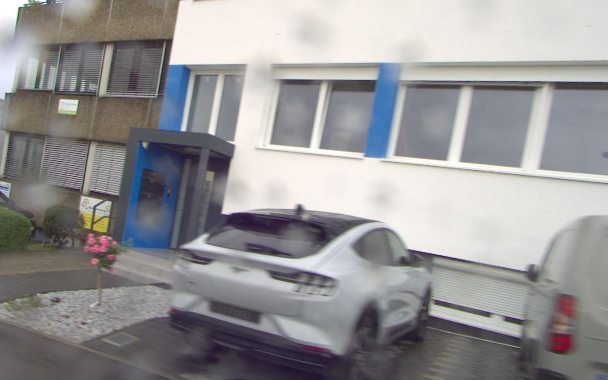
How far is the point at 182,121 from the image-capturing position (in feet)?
36.5

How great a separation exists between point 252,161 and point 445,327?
16.0ft

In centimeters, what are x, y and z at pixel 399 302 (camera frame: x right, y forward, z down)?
(103, 509, 119)

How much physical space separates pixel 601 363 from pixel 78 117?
1603cm

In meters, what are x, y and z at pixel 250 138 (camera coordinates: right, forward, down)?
(-1.17, 9.92, -1.05)

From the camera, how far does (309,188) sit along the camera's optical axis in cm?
923

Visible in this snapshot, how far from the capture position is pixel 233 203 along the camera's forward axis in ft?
32.5

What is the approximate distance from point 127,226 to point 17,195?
31.1 feet

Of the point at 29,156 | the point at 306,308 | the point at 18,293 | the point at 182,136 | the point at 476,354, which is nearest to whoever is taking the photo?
the point at 306,308

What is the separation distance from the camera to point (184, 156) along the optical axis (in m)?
11.3

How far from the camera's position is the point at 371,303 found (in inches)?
159

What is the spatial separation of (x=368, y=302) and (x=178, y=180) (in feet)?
26.8

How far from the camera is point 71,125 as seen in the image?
15600 mm

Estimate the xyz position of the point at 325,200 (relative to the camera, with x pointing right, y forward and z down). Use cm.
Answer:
(39, 907, 21)

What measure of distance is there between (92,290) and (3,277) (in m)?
1.81

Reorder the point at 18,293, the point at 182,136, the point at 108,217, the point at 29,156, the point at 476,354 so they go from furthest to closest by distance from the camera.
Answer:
the point at 29,156 > the point at 108,217 > the point at 182,136 > the point at 476,354 > the point at 18,293

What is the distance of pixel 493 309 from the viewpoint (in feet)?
25.9

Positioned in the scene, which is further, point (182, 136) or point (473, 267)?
point (182, 136)

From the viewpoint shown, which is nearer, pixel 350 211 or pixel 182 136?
pixel 350 211

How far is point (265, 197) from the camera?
961cm

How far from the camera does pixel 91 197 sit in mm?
14976

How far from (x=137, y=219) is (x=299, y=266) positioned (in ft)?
24.6
